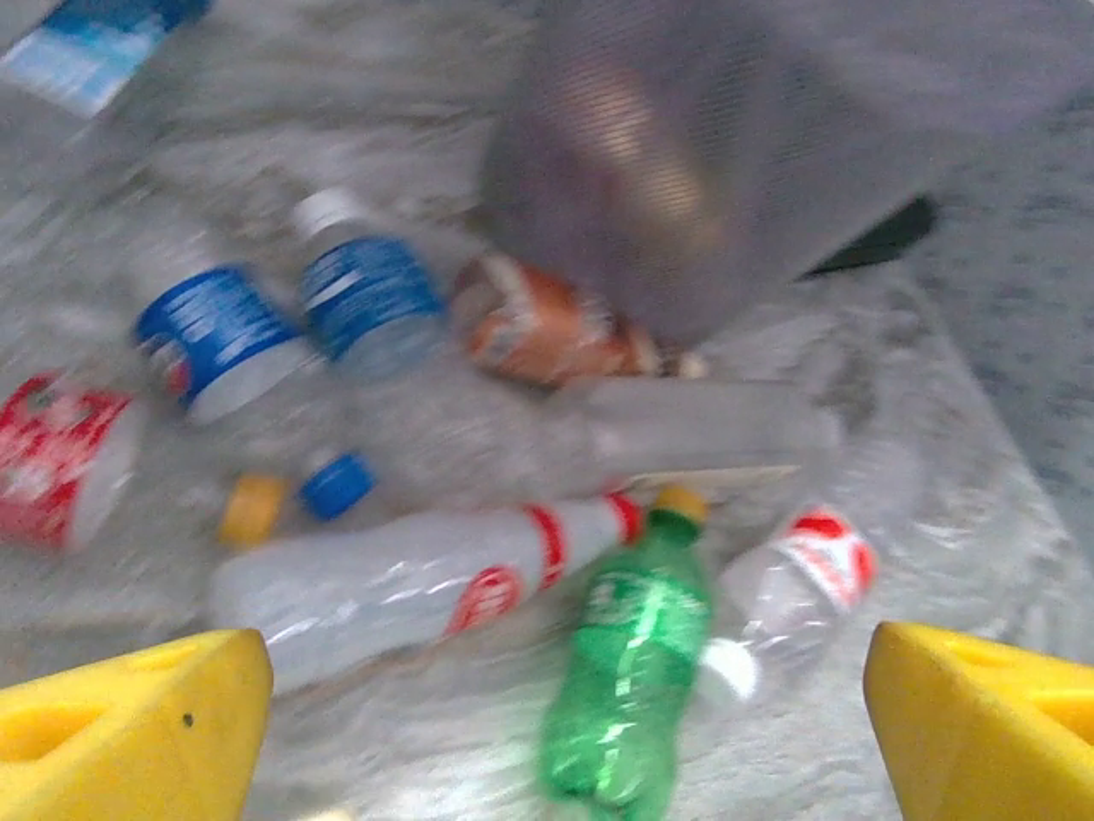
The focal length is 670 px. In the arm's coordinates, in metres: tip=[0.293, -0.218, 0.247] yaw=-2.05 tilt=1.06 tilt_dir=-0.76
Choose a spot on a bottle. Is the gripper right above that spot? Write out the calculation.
Bottle: pixel (617, 710)
Where the gripper would land: (314, 762)
Error right in the picture ≈ 0.114 m
Error up in the picture ≈ 0.021 m
Picture right, in the arm's axes = (cos(yaw), sin(yaw)) = (cos(-2.05), sin(-2.05)) = (-0.461, -0.887)
Picture up, in the arm's axes = (-sin(yaw), cos(yaw)) = (0.887, -0.461)
Move = error right × picture right + error up × picture up = 0.114 × (-0.461, -0.887) + 0.021 × (0.887, -0.461) = (-0.034, -0.111) m
Target = tip + move = (0.293, -0.218) + (-0.034, -0.111) = (0.259, -0.329) m
Distance to move = √((-0.034)² + (-0.111)²) = 0.116 m
Lined up (within 0.02 m)? 0.116 ≥ 0.02, so no
